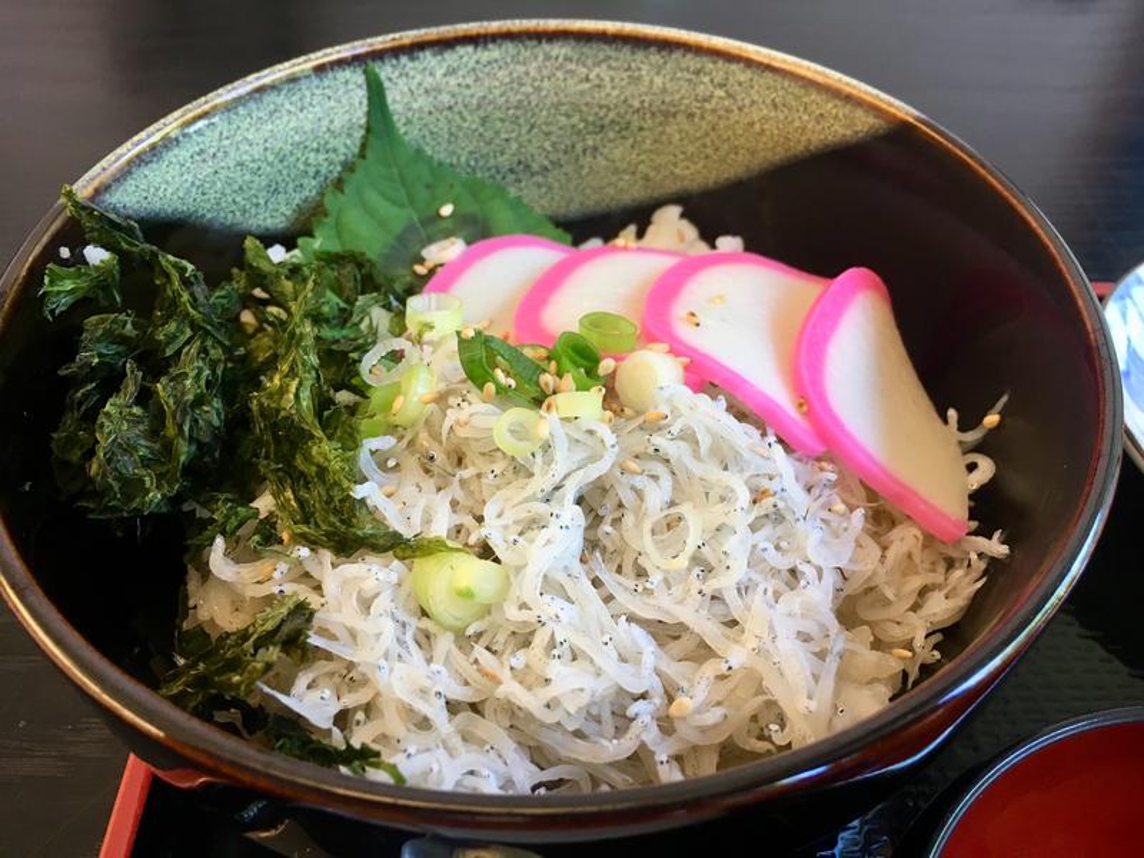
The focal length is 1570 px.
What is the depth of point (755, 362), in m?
0.237
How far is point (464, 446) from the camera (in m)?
0.225
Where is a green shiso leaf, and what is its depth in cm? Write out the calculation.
Position in the image: (411, 200)
Opposite edges: (331, 189), (568, 238)
Apparent span = √((568 − 331)² + (238 − 189)²) = 242 px
Physical span ≈ 4.1 cm
Depth = focal length × physical span ÷ apparent span = 1570 × 4.1 ÷ 242 = 26.6 cm
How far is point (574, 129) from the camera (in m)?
0.275
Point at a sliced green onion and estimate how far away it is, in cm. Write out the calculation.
Position in the image: (458, 587)
Opposite edges: (412, 585), (508, 589)
Apparent span = √((508 − 412)² + (589 − 585)²) = 96 px
Physical span ≈ 1.3 cm
Depth = focal length × physical span ÷ apparent span = 1570 × 1.3 ÷ 96 = 21.3 cm
